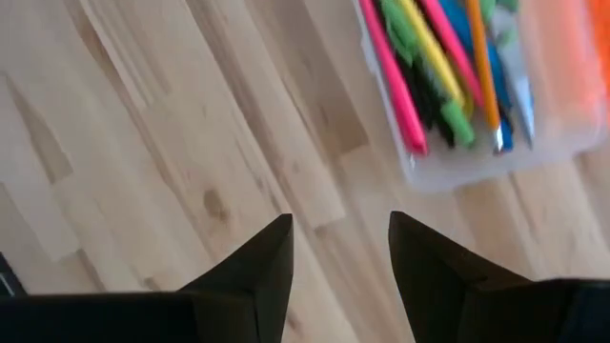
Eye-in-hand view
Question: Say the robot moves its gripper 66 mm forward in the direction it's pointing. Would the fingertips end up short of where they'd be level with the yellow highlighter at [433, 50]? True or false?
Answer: True.

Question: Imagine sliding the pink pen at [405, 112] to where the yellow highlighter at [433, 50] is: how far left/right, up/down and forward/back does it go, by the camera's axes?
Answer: Right by 15 mm, then up by 42 mm, then back by 15 mm.

